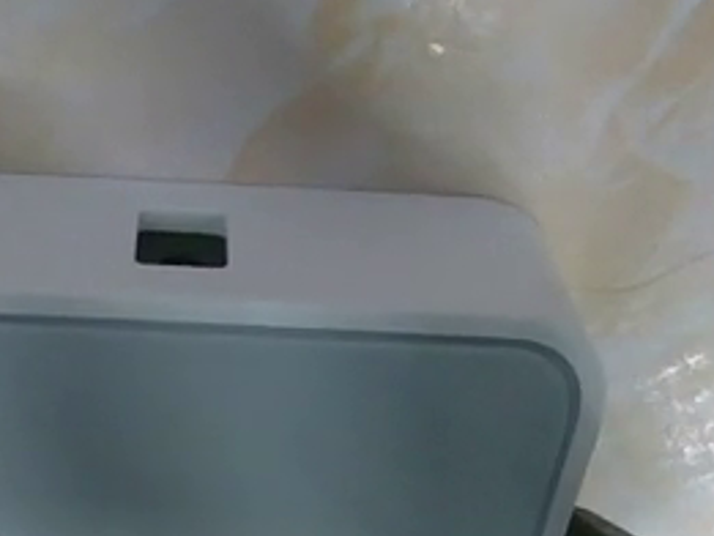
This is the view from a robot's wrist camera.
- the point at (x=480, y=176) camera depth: 12.4 cm.
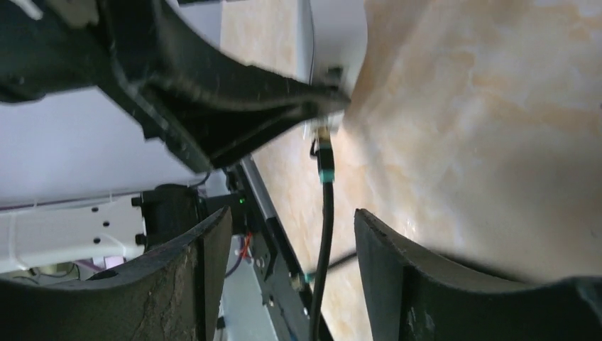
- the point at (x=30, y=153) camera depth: 57.2 cm.
